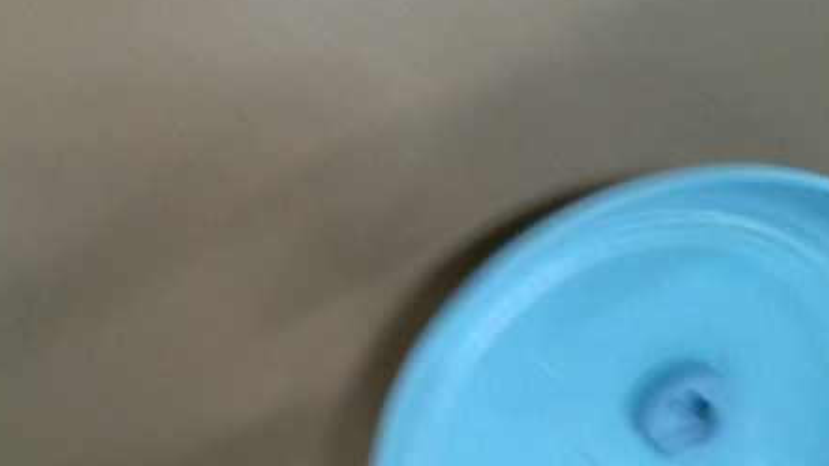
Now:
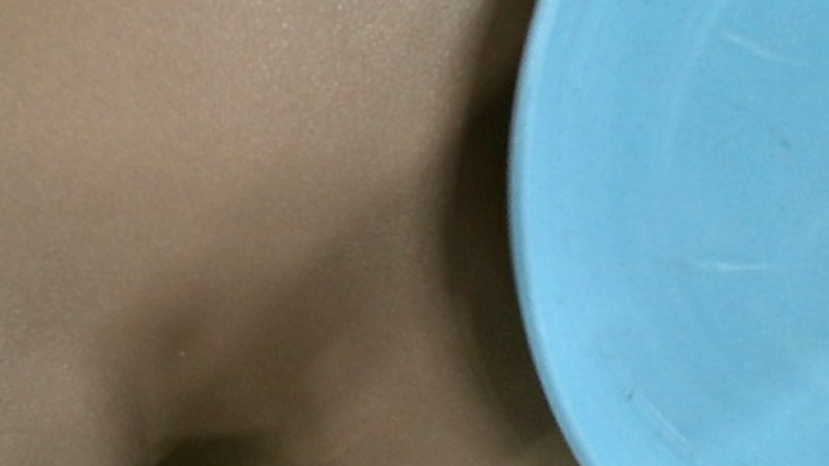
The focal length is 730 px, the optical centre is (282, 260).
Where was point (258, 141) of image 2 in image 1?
[247, 356]
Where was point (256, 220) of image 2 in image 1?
[235, 399]
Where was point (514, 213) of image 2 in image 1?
[379, 455]
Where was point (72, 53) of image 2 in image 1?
[147, 283]
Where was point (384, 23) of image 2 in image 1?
[339, 306]
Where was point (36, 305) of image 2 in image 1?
[89, 419]
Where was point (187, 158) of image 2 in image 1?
[202, 356]
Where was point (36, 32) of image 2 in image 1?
[128, 267]
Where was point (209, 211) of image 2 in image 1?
[208, 388]
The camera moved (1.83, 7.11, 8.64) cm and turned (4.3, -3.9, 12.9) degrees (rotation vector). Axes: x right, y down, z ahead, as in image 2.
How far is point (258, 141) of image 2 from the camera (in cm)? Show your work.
In image 1: (247, 356)
Lens distortion: small
Without the rotation = (247, 356) rotated by (-4.3, 3.9, -12.9) degrees = (325, 412)
Parallax in y = 412 - 141 = 271 px
Pixels from centre = 412 - 260 = 152 px
Depth = (focal length × move down - pixels from centre × move ahead) / parallax = (730 × 7.11 - 152 × 8.64) / 271 = (5190.3 - 1313.28) / 271 = 3877.02 / 271 = 14.3 cm
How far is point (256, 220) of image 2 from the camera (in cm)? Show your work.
In image 1: (235, 399)
Lens distortion: small
Without the rotation = (235, 399) rotated by (-4.3, 3.9, -12.9) degrees = (323, 458)
Parallax in y = 458 - 220 = 238 px
Pixels from centre = 458 - 260 = 198 px
Depth = (focal length × move down - pixels from centre × move ahead) / parallax = (730 × 7.11 - 198 × 8.64) / 238 = (5190.3 - 1710.72) / 238 = 3479.58 / 238 = 14.6 cm
